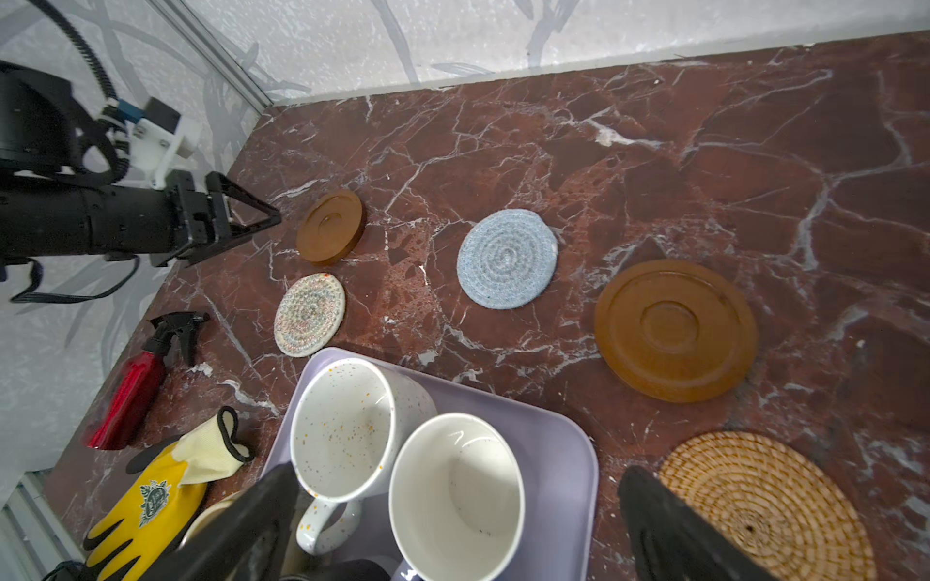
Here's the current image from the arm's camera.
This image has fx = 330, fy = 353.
the lavender cup at (456, 488) from gripper fingertips: 208 mm
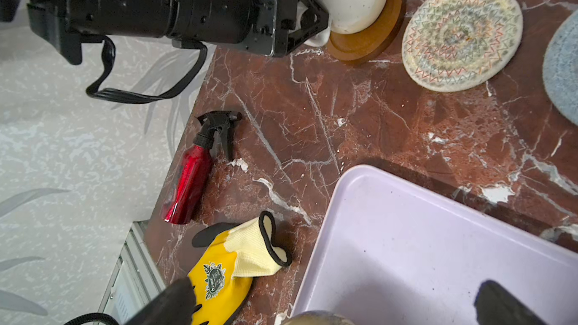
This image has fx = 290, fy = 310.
the glossy amber-brown round coaster at (381, 34) from gripper fingertips: 275 mm
